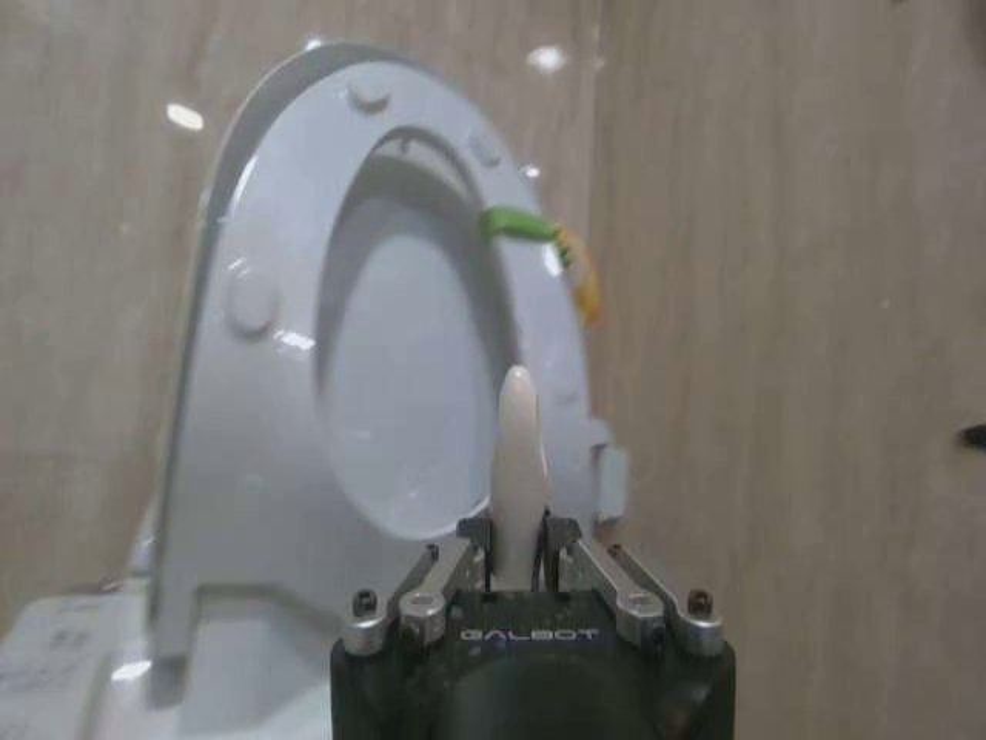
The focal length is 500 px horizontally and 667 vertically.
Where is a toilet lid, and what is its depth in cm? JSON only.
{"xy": [282, 507], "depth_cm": 38.2}
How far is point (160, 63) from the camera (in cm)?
67.6
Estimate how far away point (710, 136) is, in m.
0.825
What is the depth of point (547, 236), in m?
0.567
